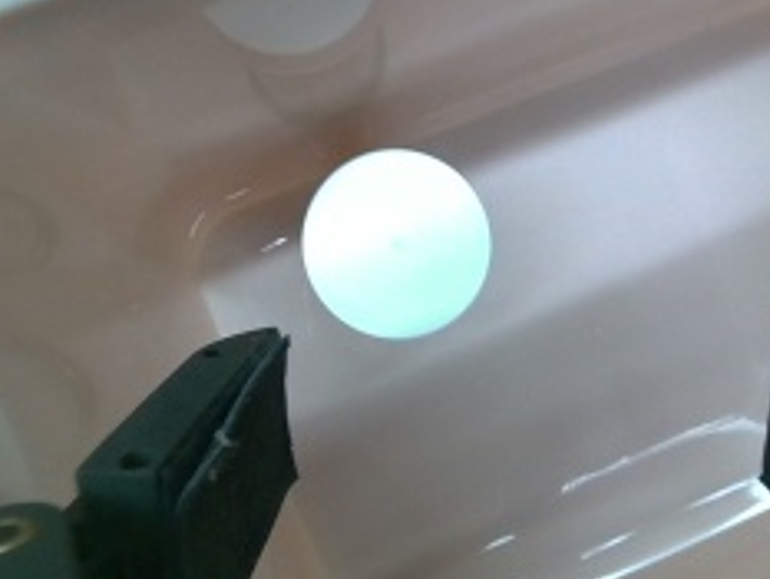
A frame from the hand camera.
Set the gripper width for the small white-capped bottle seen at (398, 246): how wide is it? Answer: 0.04 m
